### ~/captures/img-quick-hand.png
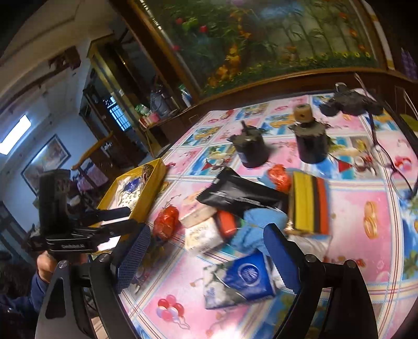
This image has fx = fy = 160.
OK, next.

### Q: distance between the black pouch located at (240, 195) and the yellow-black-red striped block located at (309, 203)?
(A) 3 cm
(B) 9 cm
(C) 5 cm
B

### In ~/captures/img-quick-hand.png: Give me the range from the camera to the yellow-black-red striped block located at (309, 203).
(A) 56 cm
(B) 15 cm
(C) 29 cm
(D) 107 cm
B

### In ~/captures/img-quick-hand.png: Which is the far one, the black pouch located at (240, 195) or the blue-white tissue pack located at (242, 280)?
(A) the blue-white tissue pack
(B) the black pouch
B

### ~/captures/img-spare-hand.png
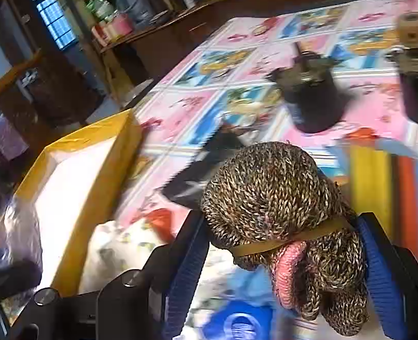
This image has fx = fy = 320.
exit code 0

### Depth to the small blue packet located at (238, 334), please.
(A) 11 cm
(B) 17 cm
B

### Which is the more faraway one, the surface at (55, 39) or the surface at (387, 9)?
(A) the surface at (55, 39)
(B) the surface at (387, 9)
A

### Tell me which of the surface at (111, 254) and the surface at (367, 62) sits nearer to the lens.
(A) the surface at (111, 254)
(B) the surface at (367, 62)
A

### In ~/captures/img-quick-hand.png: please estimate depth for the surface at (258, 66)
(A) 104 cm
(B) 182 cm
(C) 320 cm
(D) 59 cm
A

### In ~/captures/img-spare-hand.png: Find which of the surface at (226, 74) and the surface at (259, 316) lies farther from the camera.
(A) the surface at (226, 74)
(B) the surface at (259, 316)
A

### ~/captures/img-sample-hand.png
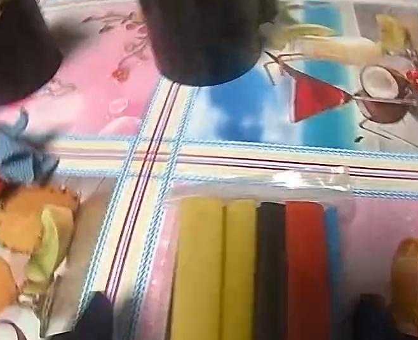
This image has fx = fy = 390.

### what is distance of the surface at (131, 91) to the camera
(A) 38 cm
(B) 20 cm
B

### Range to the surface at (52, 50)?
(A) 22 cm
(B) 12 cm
A

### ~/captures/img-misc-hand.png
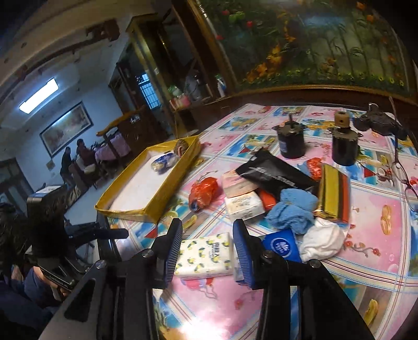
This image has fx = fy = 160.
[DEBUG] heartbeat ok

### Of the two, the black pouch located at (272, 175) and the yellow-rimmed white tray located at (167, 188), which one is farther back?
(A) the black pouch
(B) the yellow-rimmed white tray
B

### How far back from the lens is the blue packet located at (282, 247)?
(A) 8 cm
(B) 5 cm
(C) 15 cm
C

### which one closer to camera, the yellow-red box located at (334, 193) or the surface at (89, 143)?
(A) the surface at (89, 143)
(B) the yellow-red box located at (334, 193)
B

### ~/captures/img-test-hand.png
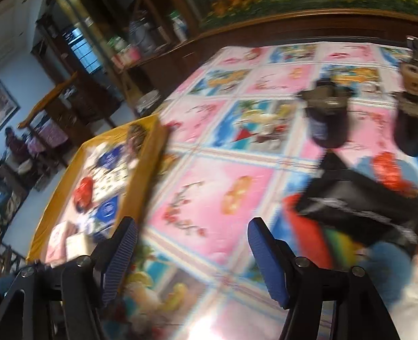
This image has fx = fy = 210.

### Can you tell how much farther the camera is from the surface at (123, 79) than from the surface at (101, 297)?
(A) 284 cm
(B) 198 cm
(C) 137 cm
B

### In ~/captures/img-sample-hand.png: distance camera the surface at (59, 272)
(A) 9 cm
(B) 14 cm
B

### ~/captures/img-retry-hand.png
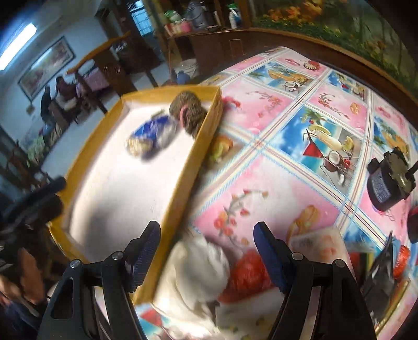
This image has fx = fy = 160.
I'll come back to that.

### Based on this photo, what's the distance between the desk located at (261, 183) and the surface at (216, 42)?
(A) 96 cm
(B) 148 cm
B

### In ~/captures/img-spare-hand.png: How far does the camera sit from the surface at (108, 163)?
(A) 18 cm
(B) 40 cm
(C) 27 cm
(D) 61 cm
B

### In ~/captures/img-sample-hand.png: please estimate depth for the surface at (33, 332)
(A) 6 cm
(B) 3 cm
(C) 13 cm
C

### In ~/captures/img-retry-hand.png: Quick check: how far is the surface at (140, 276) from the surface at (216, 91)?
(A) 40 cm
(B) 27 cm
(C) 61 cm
B

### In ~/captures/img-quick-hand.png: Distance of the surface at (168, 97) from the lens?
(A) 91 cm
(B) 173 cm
B

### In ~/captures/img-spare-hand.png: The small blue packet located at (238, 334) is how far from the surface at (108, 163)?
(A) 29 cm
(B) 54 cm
A

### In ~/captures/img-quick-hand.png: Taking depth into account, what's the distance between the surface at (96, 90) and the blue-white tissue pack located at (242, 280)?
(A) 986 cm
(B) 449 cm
B

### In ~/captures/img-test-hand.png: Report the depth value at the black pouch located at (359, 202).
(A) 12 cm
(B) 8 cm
A

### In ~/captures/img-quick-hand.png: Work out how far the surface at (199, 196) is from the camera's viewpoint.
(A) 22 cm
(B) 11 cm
A

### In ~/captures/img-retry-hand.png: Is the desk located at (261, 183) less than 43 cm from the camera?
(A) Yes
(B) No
A

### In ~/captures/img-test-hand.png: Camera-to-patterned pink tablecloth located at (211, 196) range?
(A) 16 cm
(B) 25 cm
B

